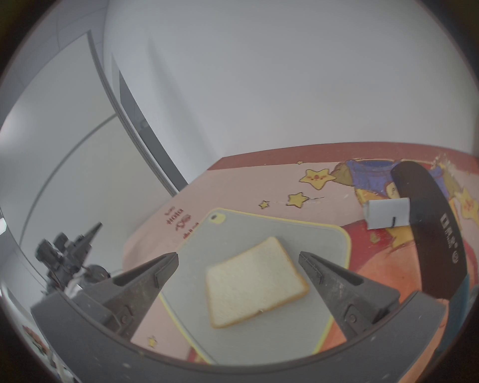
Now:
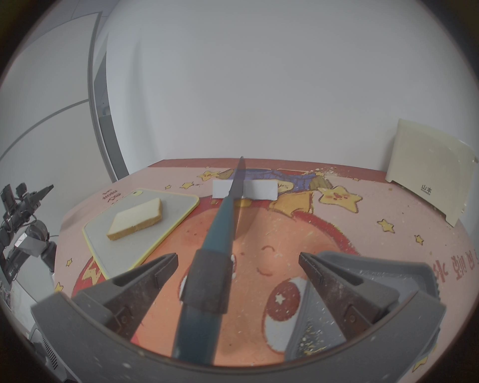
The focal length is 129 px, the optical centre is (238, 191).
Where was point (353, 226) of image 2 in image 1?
out of view
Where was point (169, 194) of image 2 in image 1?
[280, 222]
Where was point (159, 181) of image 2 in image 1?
[241, 194]
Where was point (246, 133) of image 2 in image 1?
[341, 109]
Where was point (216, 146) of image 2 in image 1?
[297, 131]
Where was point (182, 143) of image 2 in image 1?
[246, 135]
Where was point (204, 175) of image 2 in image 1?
[310, 178]
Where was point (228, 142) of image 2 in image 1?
[315, 123]
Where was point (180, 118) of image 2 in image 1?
[236, 104]
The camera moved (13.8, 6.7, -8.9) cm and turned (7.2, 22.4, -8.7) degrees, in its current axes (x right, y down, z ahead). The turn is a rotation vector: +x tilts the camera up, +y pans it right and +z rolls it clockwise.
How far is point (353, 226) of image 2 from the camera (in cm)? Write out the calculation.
In image 1: out of view, so can't triangulate
Depth ≈ 13.7 cm
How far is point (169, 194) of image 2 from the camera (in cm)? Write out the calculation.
In image 1: (280, 222)
Lens distortion: too large to triangulate
Depth ≈ 27.7 cm
